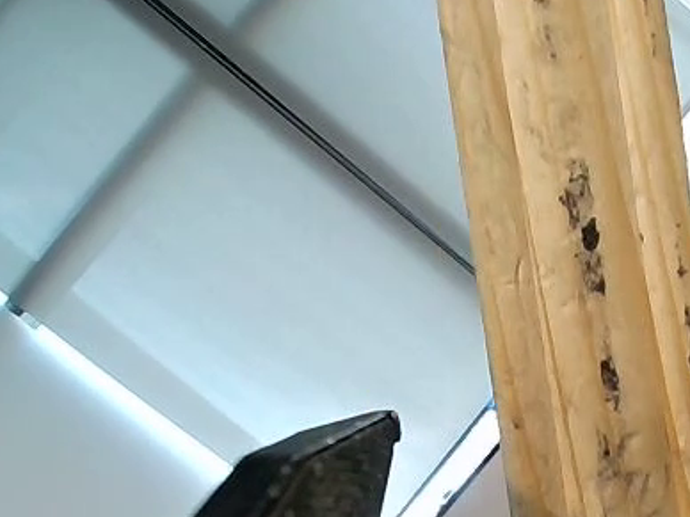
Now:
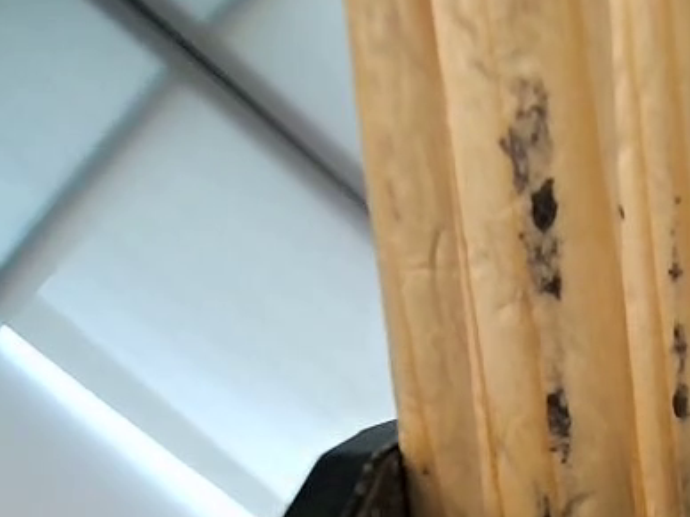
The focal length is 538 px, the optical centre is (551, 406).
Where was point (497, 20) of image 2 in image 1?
moved
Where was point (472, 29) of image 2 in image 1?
moved
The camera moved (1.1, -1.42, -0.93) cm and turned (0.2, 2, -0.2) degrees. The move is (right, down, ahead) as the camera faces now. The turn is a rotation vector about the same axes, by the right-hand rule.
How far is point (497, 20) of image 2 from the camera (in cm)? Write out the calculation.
Match in image 1: it moved, so can't triangulate
Estimated depth ≈ 6.6 cm
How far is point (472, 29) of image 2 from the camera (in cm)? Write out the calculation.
Match in image 1: it moved, so can't triangulate
Estimated depth ≈ 6.7 cm
